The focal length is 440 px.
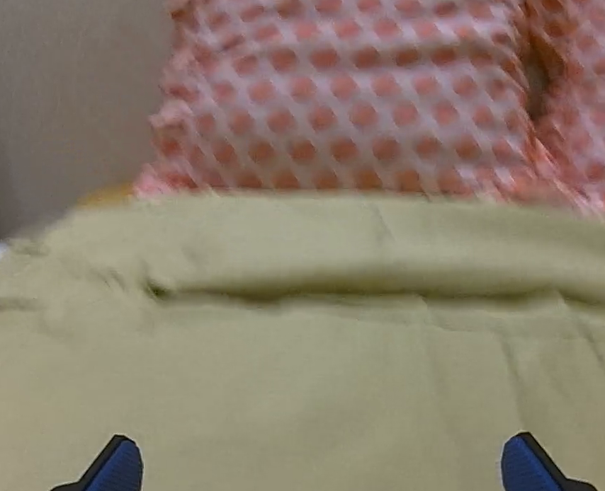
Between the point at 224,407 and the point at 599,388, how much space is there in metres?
0.190

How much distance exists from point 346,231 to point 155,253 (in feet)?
0.501

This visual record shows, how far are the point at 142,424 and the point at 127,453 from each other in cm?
9.5

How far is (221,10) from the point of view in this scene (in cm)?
47.6

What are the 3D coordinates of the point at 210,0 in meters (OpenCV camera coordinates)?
(-0.116, -0.314, 0.481)

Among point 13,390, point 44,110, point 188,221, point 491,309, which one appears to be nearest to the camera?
point 13,390

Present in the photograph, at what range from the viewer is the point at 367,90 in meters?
0.458

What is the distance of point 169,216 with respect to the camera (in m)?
0.421

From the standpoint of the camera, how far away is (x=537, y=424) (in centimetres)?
16.1

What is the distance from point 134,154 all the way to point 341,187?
1.188 ft

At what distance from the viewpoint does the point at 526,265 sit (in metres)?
0.273

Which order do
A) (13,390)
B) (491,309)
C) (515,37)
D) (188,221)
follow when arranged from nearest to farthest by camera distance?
1. (13,390)
2. (491,309)
3. (188,221)
4. (515,37)

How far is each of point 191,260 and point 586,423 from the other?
270mm

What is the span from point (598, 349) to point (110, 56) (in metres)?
0.706

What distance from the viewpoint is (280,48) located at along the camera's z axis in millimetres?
465

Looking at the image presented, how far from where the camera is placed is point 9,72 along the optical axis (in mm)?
597

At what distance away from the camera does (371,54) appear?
0.453m

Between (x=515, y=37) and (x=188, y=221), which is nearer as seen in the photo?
(x=188, y=221)

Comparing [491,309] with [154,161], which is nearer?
[491,309]

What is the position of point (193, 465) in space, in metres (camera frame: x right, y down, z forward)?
(-0.047, 0.089, 0.159)

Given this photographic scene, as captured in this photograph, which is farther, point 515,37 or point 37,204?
point 37,204

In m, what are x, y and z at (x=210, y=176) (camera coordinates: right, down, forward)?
(-0.109, -0.085, 0.512)

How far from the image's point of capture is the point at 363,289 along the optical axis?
0.268 metres
